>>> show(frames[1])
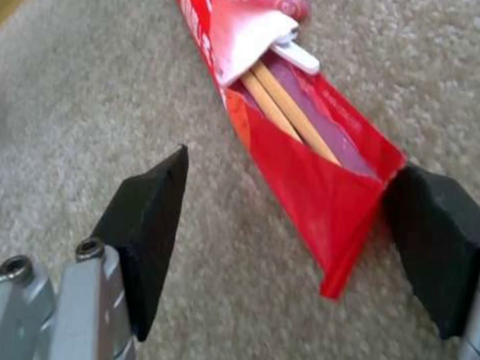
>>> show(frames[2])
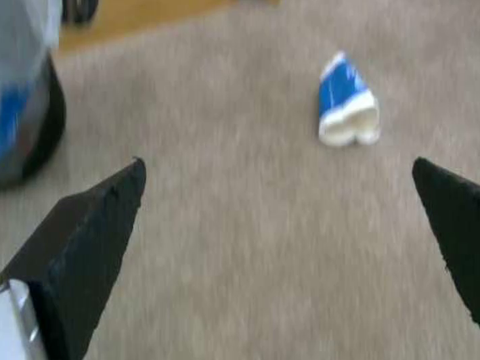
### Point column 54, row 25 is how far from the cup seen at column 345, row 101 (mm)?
398

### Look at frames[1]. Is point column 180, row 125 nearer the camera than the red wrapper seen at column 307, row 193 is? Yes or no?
No

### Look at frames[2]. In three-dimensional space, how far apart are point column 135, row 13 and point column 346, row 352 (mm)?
652

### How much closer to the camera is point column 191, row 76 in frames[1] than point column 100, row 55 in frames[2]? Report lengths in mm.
516

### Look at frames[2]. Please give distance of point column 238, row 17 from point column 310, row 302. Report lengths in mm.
597

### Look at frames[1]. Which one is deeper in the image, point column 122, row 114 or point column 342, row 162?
point column 122, row 114

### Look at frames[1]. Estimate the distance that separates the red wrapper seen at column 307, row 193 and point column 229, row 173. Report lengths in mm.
47

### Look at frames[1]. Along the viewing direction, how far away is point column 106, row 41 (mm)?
291

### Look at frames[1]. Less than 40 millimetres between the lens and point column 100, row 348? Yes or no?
No

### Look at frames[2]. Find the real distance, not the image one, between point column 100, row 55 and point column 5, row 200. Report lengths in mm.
318

